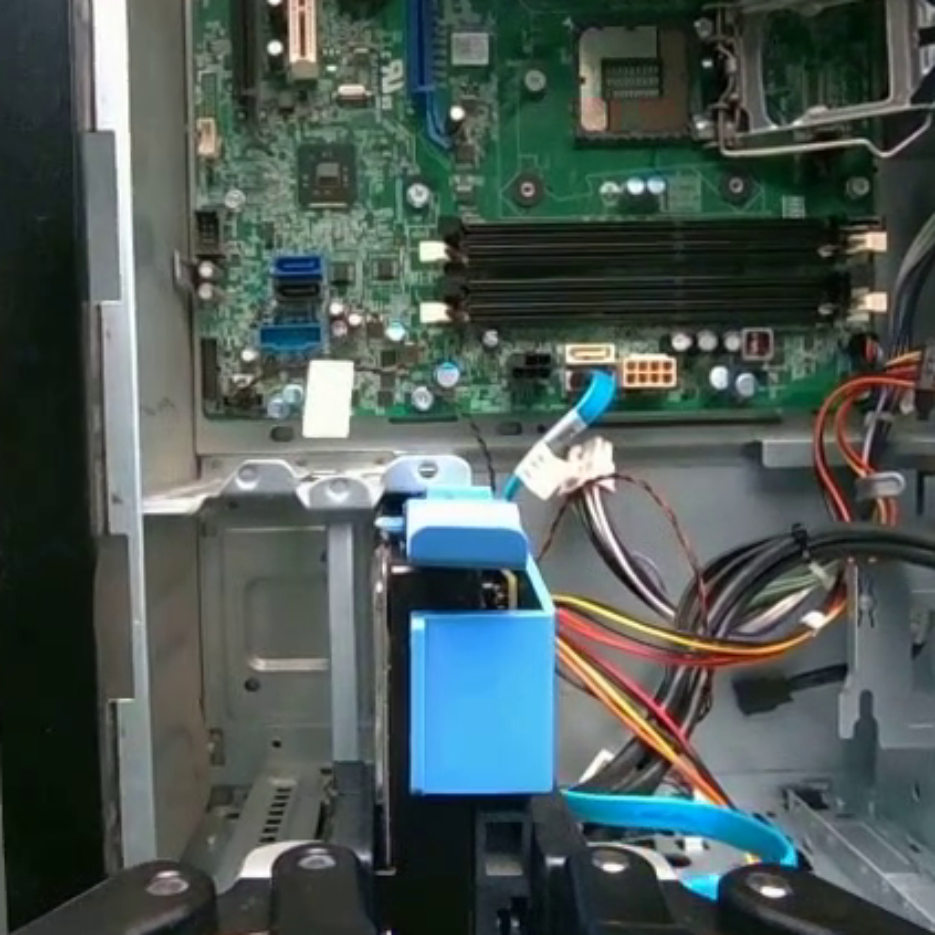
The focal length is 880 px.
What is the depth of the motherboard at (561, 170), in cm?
31.4
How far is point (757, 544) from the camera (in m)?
0.28
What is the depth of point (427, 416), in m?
0.32
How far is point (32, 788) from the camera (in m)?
0.16
